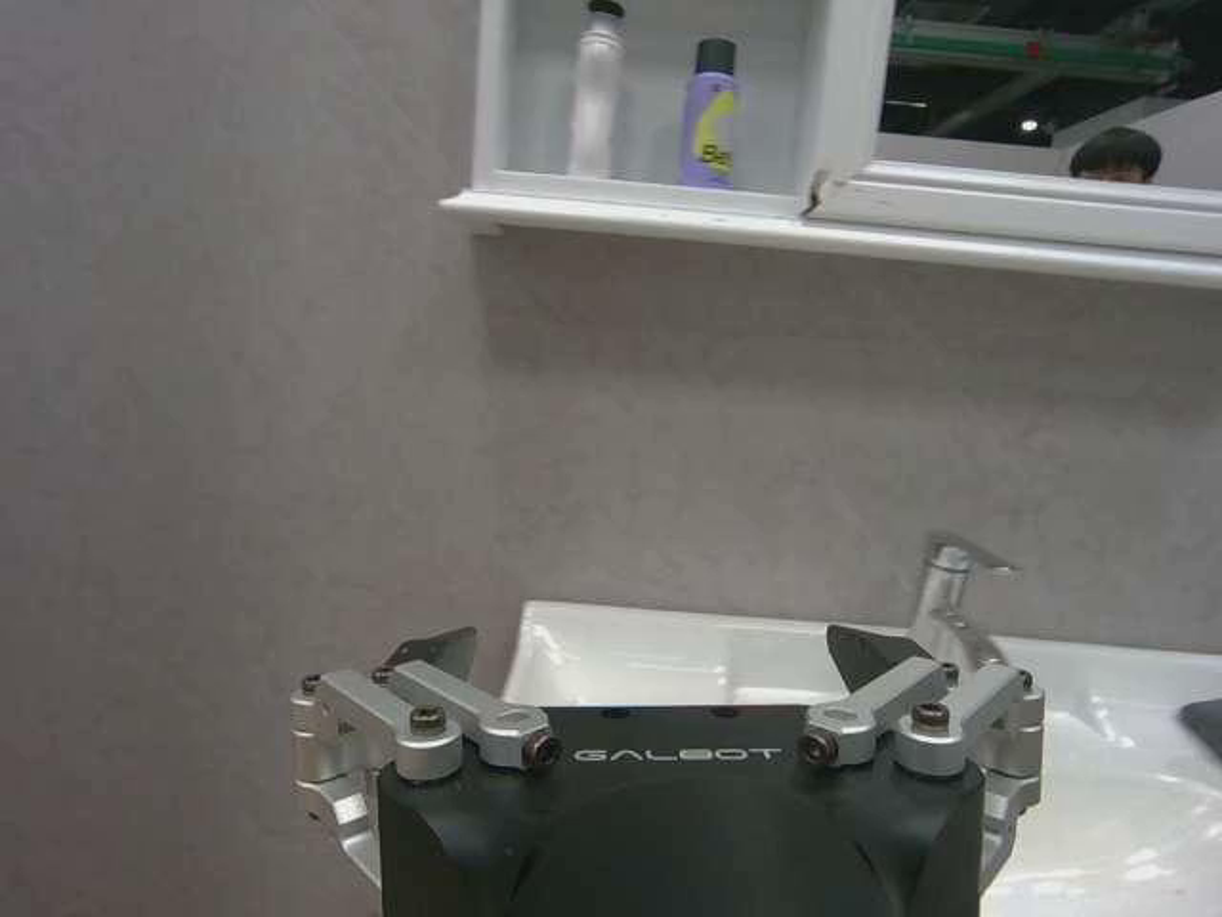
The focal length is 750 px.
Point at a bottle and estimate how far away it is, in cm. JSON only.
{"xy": [707, 163], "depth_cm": 61.6}
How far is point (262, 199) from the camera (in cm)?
70.9
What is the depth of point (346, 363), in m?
0.737
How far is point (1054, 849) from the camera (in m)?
0.668
